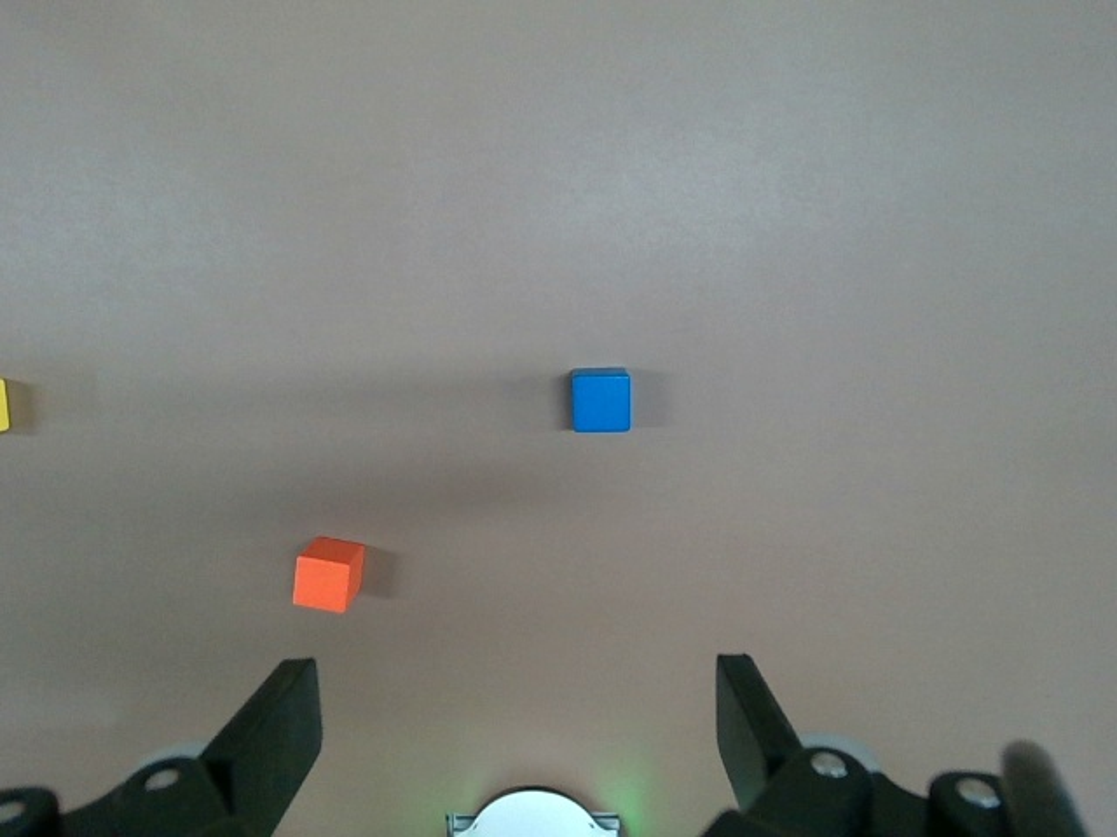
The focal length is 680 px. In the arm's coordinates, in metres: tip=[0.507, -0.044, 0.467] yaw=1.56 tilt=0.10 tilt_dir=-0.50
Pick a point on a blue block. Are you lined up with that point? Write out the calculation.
Blue block: pixel (599, 391)
Where the gripper would land: (570, 381)
Gap right in the image: about 0.026 m
Gap up in the image: about -0.002 m
Image right, in the arm's axes = (cos(yaw), sin(yaw)) = (cos(1.56), sin(1.56)) = (0.011, 1.000)
Image up, in the arm's axes = (-sin(yaw), cos(yaw)) = (-1.000, 0.011)
Move = gap right * image right + gap up * image up = 0.026 * (0.011, 1.000) + (-0.002) * (-1.000, 0.011) = (0.002, 0.026) m
Target = tip + move = (0.507, -0.044) + (0.002, 0.026) = (0.509, -0.018) m
Length of the move = sqrt(0.002^2 + 0.026^2) = 0.026 m
Lined up (within 0.02 m)? 0.026 >= 0.02, so no
